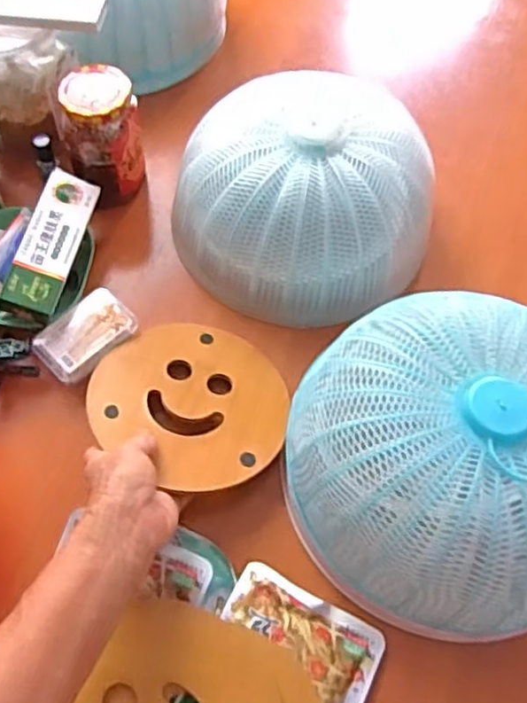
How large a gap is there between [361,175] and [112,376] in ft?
0.867

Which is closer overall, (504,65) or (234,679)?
(234,679)

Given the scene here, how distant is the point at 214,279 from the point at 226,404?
12.0 cm

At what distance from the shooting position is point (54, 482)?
0.542m

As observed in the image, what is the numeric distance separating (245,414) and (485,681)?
0.251 meters

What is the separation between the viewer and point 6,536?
528mm

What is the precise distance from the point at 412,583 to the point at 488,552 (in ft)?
0.181

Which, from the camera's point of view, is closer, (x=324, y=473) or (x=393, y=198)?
(x=324, y=473)

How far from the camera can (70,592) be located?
37.7 cm

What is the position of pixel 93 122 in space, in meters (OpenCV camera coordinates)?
(-0.149, -0.200, 0.568)

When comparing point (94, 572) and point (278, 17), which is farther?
point (278, 17)

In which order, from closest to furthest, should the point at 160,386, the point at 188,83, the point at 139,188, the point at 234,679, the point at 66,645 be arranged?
the point at 66,645 < the point at 234,679 < the point at 160,386 < the point at 139,188 < the point at 188,83

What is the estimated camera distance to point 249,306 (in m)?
0.601

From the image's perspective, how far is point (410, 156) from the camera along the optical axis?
0.594 metres

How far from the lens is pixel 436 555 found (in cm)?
43.1

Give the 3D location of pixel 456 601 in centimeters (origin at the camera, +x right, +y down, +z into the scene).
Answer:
(11.9, 15.6, 44.2)

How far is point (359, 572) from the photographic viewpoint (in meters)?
0.476

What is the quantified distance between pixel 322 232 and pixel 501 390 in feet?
0.616

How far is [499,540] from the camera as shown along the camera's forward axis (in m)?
0.424

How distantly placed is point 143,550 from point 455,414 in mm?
216

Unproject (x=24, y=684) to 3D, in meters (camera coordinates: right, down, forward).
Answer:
(-0.123, 0.171, 0.338)

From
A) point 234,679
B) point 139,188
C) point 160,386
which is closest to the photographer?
point 234,679

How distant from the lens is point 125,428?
0.520 metres
